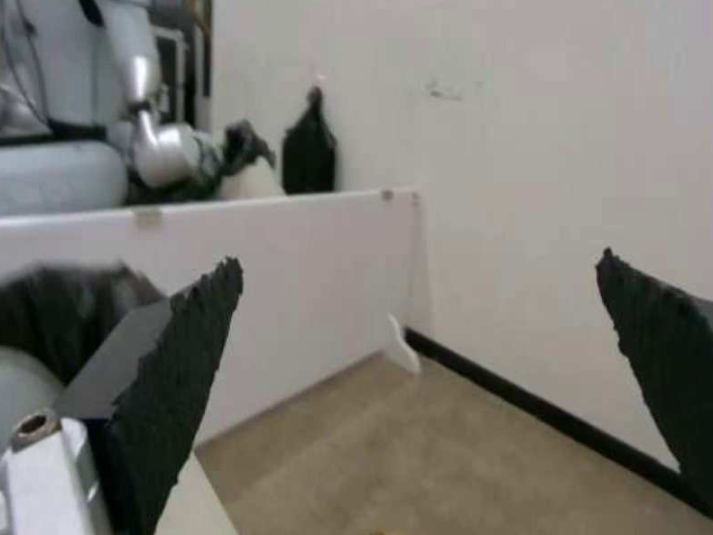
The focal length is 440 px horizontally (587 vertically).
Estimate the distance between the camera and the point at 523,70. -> 121 cm.
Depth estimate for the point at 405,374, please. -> 139 cm.
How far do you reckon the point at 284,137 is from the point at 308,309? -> 81 cm.
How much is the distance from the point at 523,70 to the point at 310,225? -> 68 cm.
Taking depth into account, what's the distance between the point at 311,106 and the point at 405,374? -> 86 cm.
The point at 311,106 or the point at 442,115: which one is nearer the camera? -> The point at 442,115.
